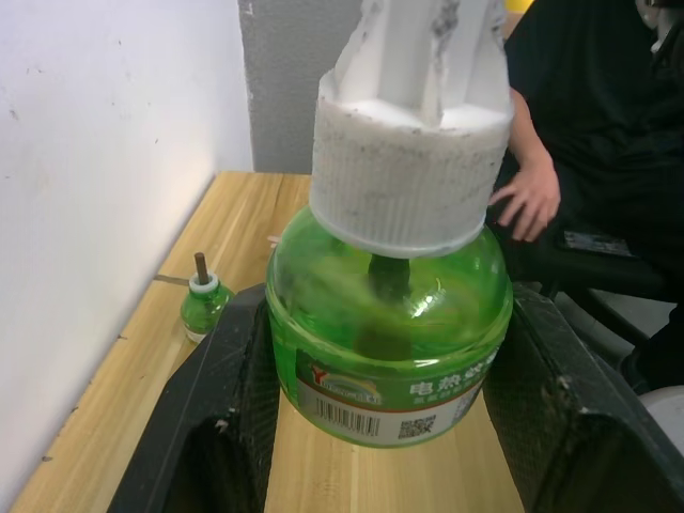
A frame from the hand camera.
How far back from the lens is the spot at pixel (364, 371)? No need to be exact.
61 mm
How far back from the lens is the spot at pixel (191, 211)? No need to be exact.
486 mm
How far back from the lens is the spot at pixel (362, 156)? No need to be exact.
53 mm
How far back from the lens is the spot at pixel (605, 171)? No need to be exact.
853 mm
